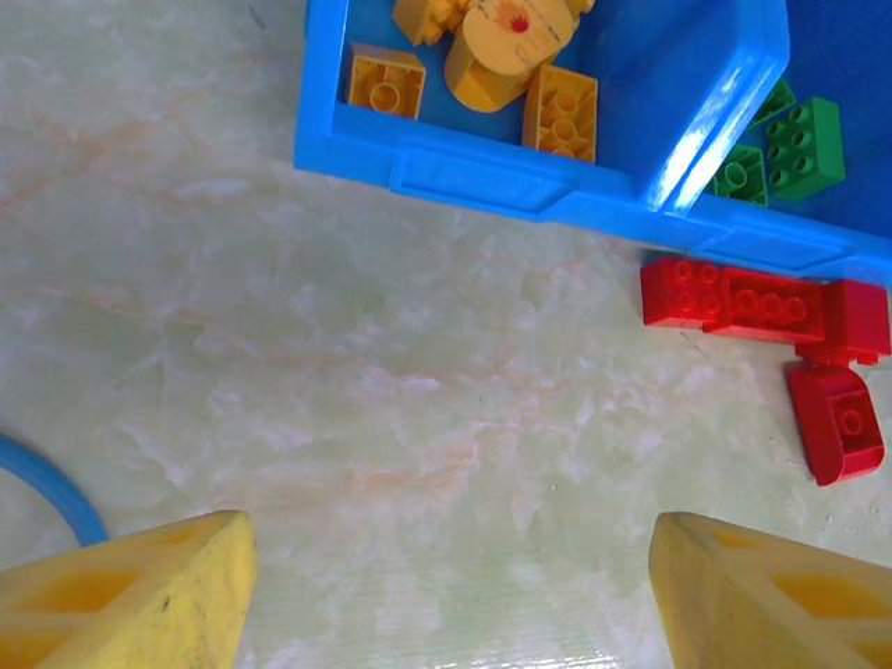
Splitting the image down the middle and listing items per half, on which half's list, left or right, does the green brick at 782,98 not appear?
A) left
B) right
A
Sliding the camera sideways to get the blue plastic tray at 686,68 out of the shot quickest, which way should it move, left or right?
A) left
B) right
A
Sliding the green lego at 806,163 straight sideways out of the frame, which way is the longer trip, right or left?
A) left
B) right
A
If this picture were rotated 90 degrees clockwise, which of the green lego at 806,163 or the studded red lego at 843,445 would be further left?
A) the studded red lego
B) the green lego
A
